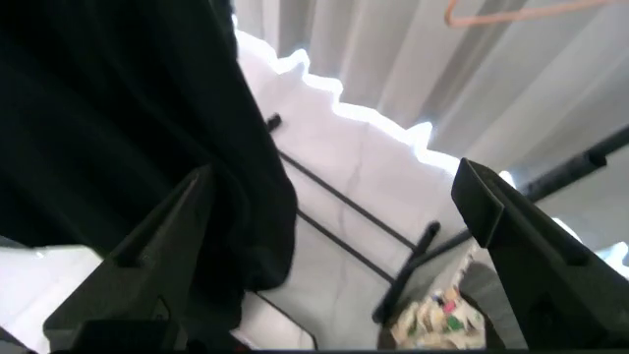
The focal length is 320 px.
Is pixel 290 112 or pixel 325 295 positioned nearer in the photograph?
pixel 325 295

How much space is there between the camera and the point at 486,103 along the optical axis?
1.004 meters

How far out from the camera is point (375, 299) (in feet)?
3.293

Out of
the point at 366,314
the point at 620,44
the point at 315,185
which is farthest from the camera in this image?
the point at 315,185

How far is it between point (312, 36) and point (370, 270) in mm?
911

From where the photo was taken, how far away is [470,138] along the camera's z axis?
3.726ft

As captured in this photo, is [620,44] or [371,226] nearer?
[620,44]

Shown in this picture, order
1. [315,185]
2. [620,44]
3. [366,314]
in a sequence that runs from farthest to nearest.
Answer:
[315,185]
[366,314]
[620,44]

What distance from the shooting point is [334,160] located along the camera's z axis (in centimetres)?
120.6

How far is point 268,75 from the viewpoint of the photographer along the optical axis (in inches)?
53.14

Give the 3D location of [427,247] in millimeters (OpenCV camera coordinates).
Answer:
(389, 239, 1069)

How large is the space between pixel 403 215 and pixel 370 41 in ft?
2.036

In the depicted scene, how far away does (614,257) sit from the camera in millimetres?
1119

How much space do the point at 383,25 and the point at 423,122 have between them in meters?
0.397

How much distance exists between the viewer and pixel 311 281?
1.013m

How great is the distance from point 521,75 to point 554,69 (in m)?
0.077

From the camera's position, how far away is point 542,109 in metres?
0.903

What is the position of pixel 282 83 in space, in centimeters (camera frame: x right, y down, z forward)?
(-12.2, -39.2, 133.8)

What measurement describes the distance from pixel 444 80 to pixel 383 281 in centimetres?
68.8

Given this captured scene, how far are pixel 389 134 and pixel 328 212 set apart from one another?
416 millimetres

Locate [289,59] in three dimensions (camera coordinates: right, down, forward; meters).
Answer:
(-0.096, -0.510, 1.386)

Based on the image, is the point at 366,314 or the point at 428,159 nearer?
the point at 366,314

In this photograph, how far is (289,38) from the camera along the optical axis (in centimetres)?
130.4
